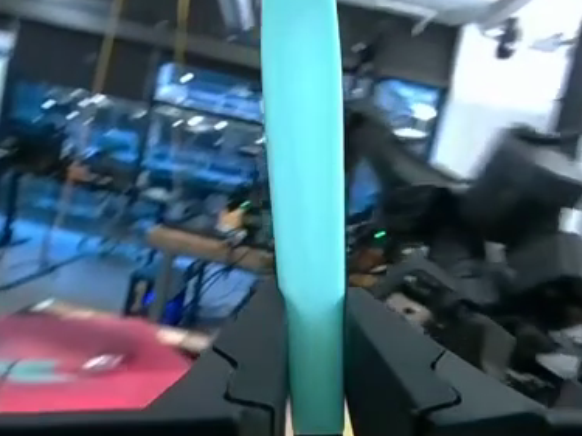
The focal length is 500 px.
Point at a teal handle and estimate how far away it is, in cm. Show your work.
Position in the image: (301, 47)
Endpoints: (273, 200), (344, 197)
Size in pixels = √((344 - 273)² + (200 - 197)²) = 71 px
Physical size ≈ 1.3 cm
Distance from the camera = focal length × physical size / size in pixels = 500 × 1.3 / 71 = 9.2 cm
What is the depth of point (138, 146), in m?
4.319
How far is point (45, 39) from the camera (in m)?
4.301
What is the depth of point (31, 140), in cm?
422.5
